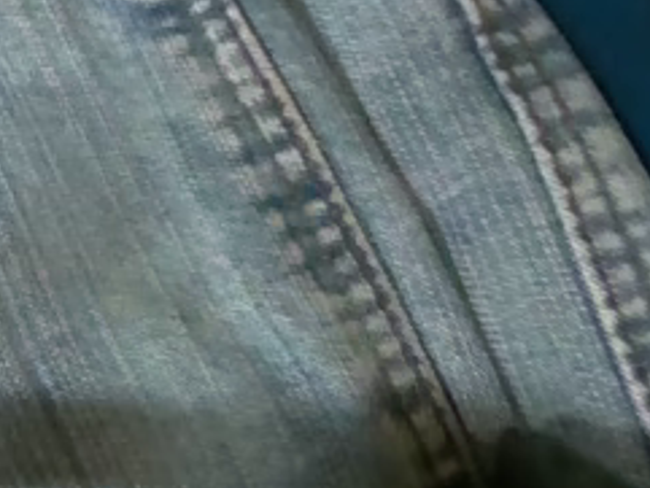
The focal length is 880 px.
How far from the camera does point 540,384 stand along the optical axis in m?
0.101

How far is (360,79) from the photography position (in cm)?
11.1

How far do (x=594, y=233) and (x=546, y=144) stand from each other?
0.038 ft

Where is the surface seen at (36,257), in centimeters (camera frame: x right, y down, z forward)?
(-3.6, 0.2, 10.7)

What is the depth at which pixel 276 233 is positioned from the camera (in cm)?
10.6

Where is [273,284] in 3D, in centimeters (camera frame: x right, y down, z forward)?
(-0.6, 0.5, 10.5)

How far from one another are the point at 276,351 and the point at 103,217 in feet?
0.089

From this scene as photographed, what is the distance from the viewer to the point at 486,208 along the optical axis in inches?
4.17

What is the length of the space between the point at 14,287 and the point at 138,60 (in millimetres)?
34

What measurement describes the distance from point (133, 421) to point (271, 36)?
5.1cm

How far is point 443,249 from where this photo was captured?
0.345 feet

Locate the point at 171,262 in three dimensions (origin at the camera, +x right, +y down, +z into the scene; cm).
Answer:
(-1.9, 0.2, 10.6)

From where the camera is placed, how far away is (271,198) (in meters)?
0.107

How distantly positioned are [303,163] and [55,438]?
4.4 centimetres

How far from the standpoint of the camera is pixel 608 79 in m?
0.113

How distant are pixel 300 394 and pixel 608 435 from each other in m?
0.032

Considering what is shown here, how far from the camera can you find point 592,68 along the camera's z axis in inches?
4.47

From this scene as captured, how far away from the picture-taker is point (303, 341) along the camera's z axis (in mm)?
103
